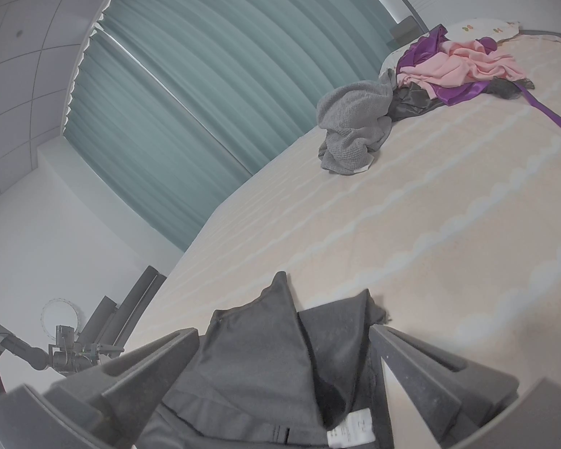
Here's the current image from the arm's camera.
Depth estimate for the spot at pixel (365, 339), please.
about 0.11m
What's the 3D distance the spot at pixel (218, 94) to the spot at pixel (140, 248)?
about 2.02m
What distance separates the spot at pixel (442, 224) from the camera?
about 0.13m
